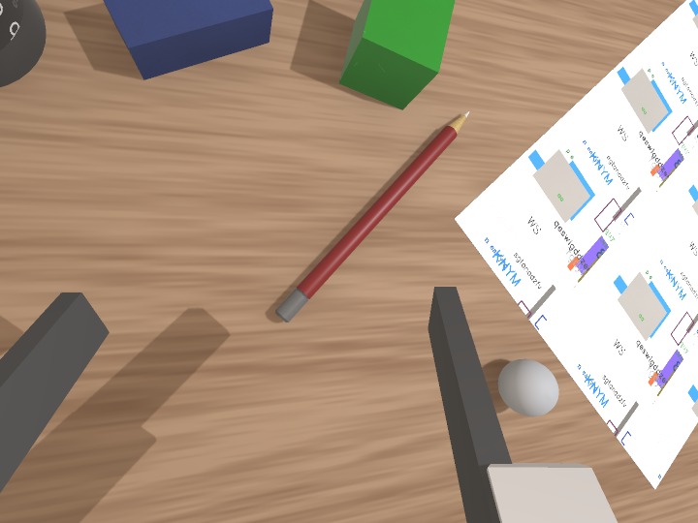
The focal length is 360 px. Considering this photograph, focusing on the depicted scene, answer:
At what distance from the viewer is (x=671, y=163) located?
0.772ft

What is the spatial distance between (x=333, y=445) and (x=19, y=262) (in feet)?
0.47

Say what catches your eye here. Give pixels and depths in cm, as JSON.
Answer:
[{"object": "pen", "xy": [367, 222], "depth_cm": 16.3}, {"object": "ball", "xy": [528, 387], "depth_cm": 16.6}, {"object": "block", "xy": [188, 30], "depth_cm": 13.1}, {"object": "cube", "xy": [396, 48], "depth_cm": 14.2}]

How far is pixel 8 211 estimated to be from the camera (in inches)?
5.14

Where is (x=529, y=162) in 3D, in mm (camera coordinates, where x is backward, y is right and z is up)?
(-201, 101, 56)

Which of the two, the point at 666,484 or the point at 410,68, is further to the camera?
the point at 666,484

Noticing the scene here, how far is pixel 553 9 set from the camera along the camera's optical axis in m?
0.21

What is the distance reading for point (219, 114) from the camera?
15.4 cm

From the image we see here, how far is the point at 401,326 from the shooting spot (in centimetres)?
17.4

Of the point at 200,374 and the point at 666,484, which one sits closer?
the point at 200,374

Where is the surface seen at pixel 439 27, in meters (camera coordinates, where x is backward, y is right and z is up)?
(-0.148, 0.037, 0.097)

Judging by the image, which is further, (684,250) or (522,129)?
(684,250)

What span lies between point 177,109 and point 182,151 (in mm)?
18

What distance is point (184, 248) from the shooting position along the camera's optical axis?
147 millimetres

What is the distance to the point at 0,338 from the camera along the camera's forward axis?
12.8 centimetres

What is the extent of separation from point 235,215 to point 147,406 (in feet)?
0.27

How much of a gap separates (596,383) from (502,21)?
21.3 centimetres

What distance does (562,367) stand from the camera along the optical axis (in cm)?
20.2
